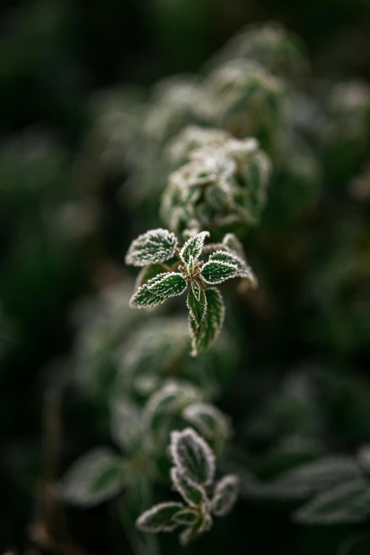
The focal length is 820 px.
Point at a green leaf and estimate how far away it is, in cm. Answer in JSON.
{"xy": [208, 323], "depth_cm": 35.7}
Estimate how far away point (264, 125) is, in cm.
46.6
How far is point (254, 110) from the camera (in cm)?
46.1
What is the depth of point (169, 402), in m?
0.41
